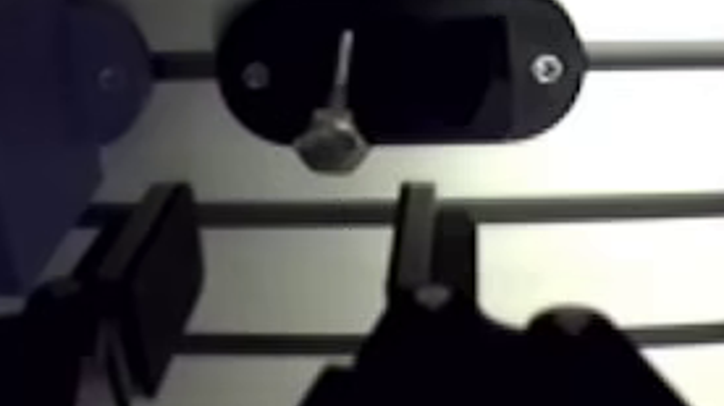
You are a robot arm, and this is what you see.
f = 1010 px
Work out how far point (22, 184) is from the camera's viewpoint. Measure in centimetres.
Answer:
25.1cm.
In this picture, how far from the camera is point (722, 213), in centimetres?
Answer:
30.4cm.
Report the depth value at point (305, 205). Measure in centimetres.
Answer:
31.8cm.
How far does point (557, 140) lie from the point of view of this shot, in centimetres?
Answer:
29.5cm.
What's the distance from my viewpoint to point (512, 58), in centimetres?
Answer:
26.7cm.
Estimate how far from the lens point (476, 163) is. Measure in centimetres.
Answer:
29.9cm.
